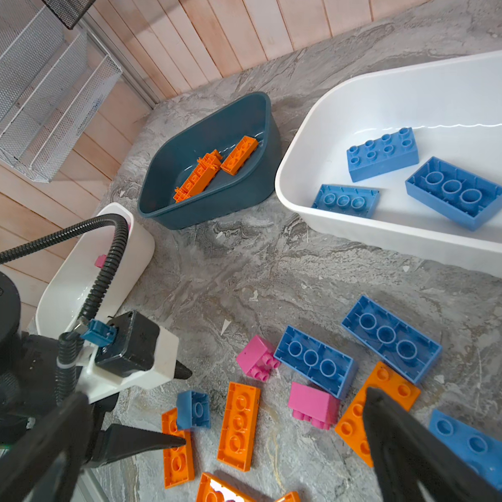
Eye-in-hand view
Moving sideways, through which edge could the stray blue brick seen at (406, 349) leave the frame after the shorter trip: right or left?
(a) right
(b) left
(a)
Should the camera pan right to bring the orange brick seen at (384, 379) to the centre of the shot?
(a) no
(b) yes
(b)
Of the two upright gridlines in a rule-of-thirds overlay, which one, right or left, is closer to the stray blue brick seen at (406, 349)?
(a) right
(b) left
(a)
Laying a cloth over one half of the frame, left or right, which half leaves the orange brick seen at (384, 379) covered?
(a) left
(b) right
(b)
